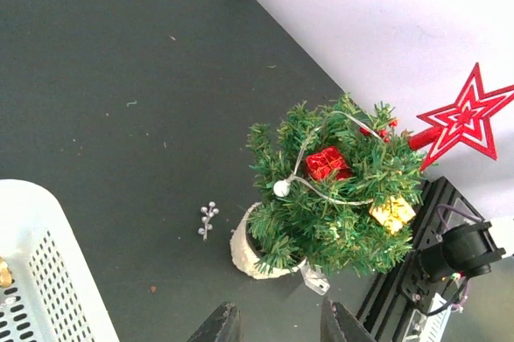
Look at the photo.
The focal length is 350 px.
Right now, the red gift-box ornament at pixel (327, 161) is 0.239 m from the gripper tips.
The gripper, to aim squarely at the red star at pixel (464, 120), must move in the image up.
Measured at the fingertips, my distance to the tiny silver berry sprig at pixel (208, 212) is 0.416 m.
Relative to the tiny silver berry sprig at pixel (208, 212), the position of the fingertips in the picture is lower.
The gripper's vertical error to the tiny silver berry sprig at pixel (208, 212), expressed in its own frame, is 0.157 m down.
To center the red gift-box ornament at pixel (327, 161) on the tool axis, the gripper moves 0.039 m right and 0.033 m down.
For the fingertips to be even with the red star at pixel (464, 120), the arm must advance 0.181 m.
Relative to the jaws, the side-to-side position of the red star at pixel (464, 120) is 0.130 m right.
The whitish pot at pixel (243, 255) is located 0.347 m from the end effector's fingertips.
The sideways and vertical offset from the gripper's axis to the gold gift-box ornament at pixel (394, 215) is 0.103 m right and 0.081 m down.
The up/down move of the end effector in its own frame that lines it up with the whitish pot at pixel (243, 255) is 0.180 m down.
